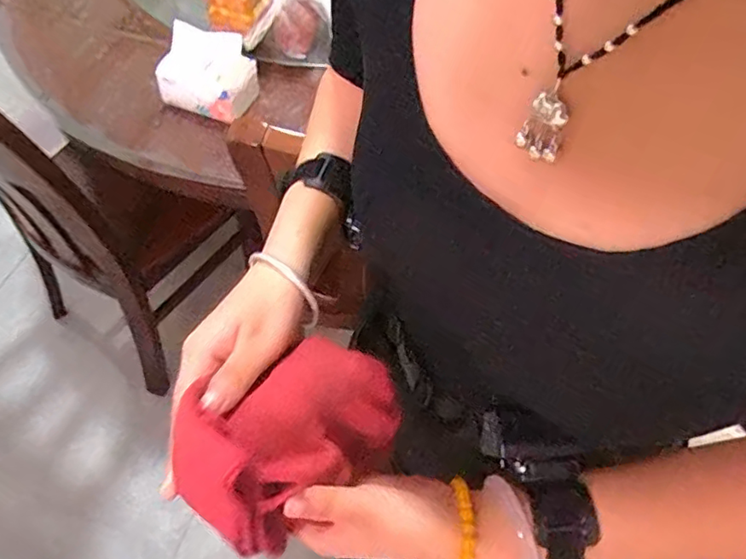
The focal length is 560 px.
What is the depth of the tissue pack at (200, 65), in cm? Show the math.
Edge pixels: (159, 62), (259, 94)
Physical size ~ 16.6 cm
Apparent size = sqrt((259 - 159)**2 + (94 - 62)**2) = 105 px
Distance = focal length * physical size / apparent size = 560 * 16.6 / 105 = 88.5 cm
